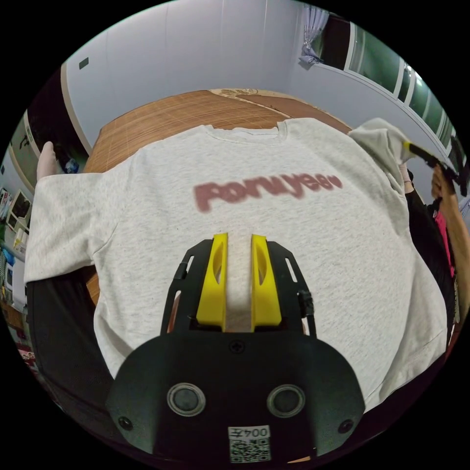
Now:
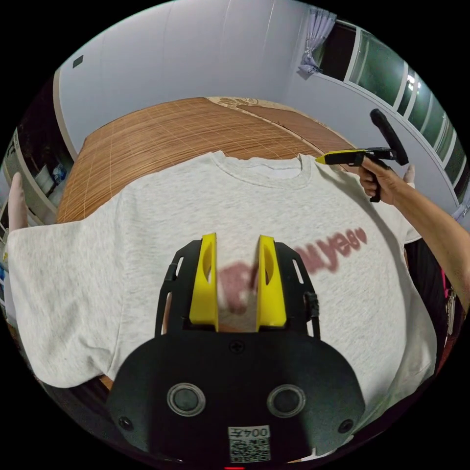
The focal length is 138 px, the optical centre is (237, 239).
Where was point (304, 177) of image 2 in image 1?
[279, 139]
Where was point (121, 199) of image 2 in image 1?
[135, 155]
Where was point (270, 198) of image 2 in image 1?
[244, 149]
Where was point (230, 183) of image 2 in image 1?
[214, 142]
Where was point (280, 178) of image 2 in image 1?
[257, 139]
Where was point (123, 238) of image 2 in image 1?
[134, 174]
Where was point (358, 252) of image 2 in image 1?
[329, 191]
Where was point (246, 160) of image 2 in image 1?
[230, 130]
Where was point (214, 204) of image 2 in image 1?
[199, 153]
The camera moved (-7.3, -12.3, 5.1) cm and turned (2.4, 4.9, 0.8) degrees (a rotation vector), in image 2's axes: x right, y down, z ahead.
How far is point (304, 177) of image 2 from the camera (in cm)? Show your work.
Same point in image 1: (279, 139)
Lens distortion: too large to triangulate
Estimated depth ≈ 29.3 cm
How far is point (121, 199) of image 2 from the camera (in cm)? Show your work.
Same point in image 1: (135, 155)
Lens distortion: too large to triangulate
Estimated depth ≈ 18.3 cm
